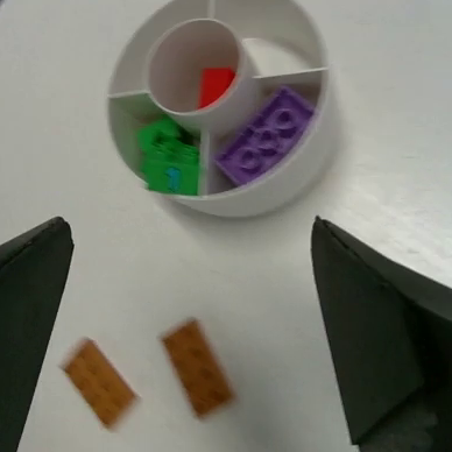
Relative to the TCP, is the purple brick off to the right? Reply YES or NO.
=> YES
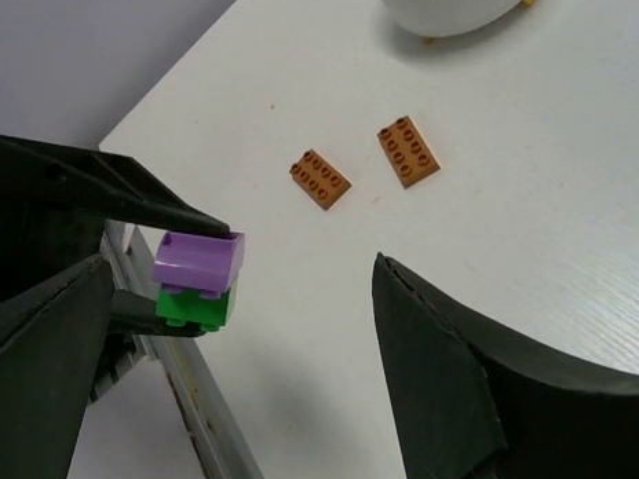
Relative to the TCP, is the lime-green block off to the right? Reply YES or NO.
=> NO
